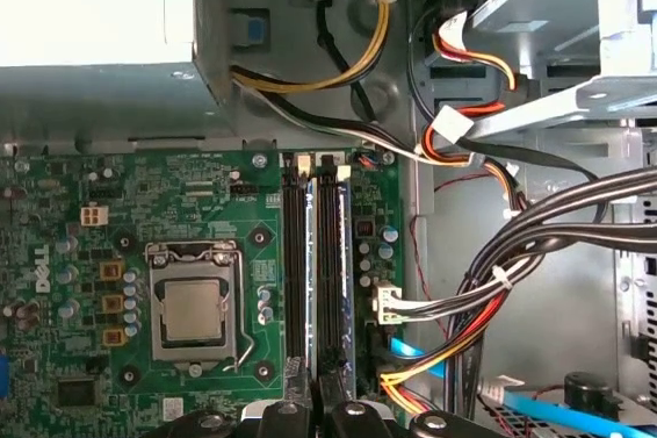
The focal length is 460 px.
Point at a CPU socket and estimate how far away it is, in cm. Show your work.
Location: (194, 277)
Endpoints: (193, 241), (196, 362)
Size in pixels = √((196 - 193)² + (362 - 241)²) = 121 px
Actual size ≈ 6.7 cm
Distance from the camera = focal length × actual size / size in pixels = 460 × 6.7 / 121 = 25.5 cm
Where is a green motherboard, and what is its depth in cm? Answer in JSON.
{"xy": [82, 288], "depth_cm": 25.6}
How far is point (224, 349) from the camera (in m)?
0.254
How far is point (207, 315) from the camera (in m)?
0.253
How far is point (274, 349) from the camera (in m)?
0.260
